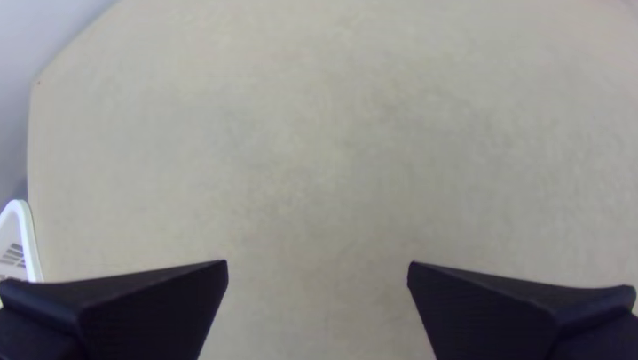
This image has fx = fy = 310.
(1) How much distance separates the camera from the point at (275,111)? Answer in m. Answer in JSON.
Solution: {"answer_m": 0.240}
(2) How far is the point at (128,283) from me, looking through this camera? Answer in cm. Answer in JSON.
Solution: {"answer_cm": 5.9}
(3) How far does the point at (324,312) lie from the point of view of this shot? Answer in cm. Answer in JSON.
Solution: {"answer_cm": 19.0}
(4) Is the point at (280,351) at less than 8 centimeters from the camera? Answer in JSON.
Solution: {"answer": false}
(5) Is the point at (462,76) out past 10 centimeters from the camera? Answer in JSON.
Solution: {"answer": true}
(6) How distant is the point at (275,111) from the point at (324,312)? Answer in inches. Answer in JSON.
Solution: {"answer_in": 6.1}
